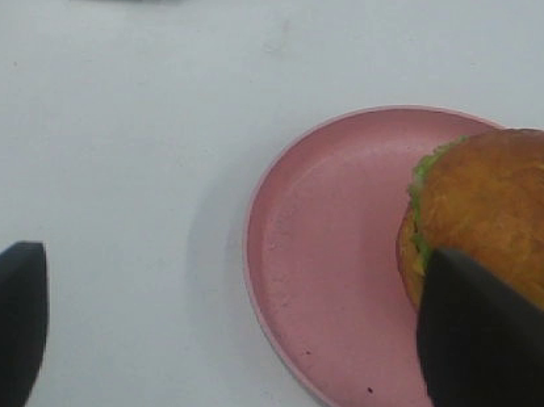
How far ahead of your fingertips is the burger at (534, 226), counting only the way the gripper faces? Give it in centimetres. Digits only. 13.3
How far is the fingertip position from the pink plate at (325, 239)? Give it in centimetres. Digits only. 27.4
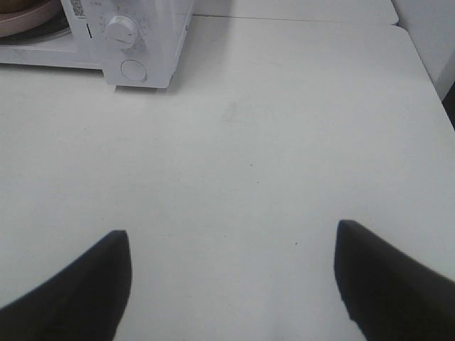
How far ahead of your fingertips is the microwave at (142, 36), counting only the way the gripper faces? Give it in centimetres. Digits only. 38.6
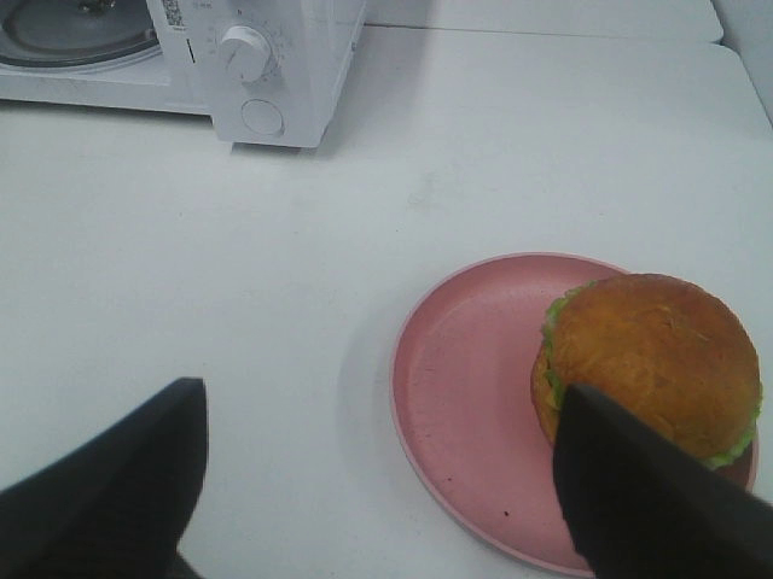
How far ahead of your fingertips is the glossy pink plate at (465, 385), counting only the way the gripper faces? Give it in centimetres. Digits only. 23.3
